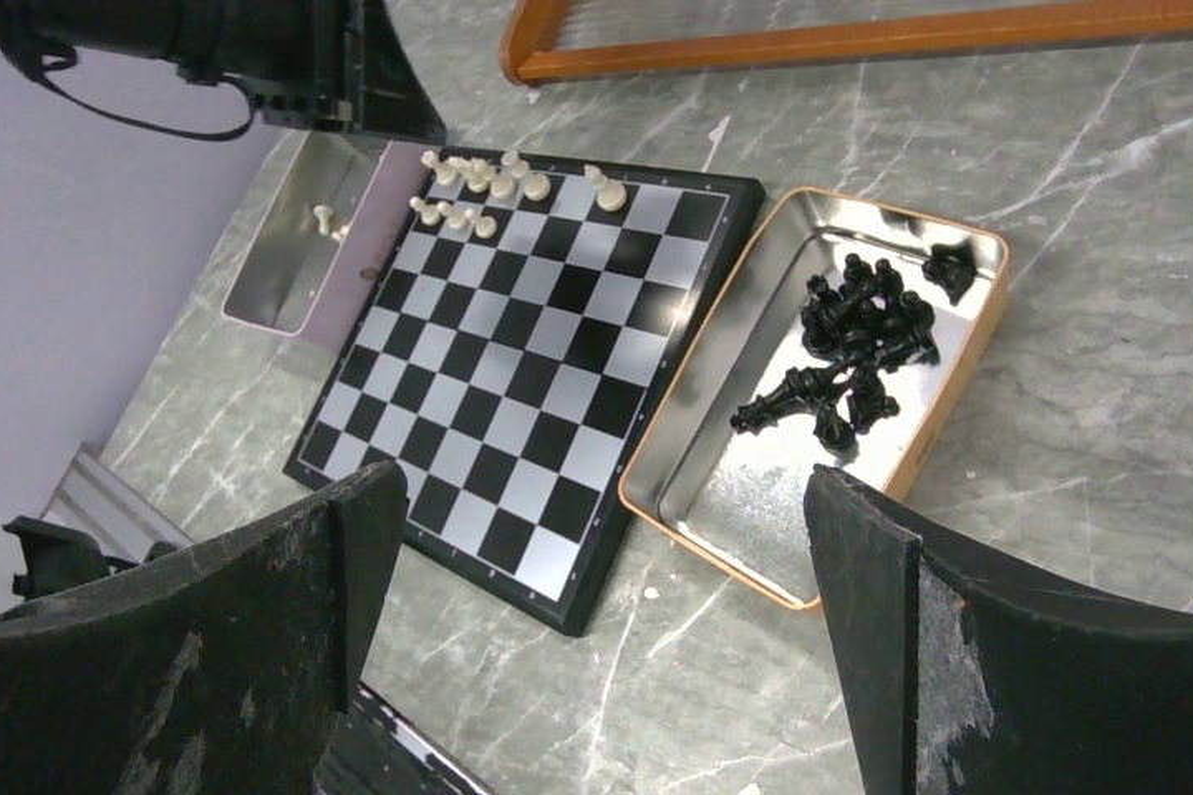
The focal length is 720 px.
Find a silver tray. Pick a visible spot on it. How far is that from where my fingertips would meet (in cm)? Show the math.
Where the fingertips would meet: at (603, 484), depth ~ 14.9 cm
Silver tray: at (713, 479), depth ~ 39.4 cm
Forward = object depth - fingertip depth = 39.4 - 14.9 = 24.5 cm
Right of the fingertips ~ 5.1 cm
Down from the fingertips ~ 2.8 cm
Total distance = sqrt(forward**2 + right**2 + down**2) = sqrt(24.5**2 + 5.1**2 + 2.8**2) = 25.2 cm
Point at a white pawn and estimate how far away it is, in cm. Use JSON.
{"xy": [439, 166], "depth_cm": 53.9}
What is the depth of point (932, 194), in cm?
39.1
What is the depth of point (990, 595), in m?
0.077
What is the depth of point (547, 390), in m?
0.444
